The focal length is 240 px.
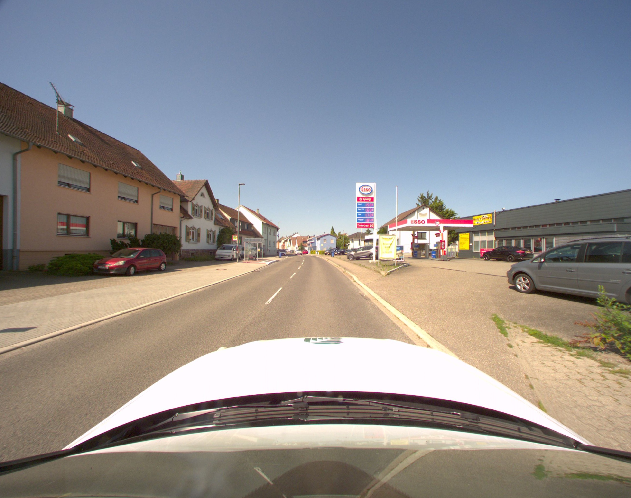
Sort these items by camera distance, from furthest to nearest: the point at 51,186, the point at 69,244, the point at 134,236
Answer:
the point at 134,236 → the point at 69,244 → the point at 51,186

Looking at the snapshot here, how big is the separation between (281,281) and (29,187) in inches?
562

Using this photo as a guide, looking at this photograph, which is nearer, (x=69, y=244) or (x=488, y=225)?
(x=69, y=244)

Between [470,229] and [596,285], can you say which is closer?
[596,285]

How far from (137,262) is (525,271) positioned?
17.2m

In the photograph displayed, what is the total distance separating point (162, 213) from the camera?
21837mm

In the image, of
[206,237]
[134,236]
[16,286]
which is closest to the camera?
[16,286]

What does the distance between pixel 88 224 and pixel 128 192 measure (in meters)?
3.99

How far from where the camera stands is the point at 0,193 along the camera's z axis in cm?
1129

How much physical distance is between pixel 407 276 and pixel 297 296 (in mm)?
6998

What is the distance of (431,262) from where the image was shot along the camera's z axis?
22.4 meters

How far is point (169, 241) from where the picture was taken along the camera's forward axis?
19123 millimetres

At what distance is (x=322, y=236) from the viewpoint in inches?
3087

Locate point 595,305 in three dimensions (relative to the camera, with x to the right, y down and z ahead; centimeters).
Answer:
(390, 81, 334)

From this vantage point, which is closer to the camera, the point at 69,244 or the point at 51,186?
the point at 51,186

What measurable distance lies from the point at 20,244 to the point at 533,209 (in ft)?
136

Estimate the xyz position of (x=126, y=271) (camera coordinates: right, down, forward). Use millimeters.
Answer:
(-9933, 1228, 12148)

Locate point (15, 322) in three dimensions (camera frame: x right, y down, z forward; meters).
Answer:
(-6.23, 1.52, 4.84)

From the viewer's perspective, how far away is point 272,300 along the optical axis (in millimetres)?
7092

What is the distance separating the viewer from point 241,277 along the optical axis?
43.1 ft

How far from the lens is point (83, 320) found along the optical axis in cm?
507

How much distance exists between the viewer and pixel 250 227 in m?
45.2

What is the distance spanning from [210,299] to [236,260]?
2254cm
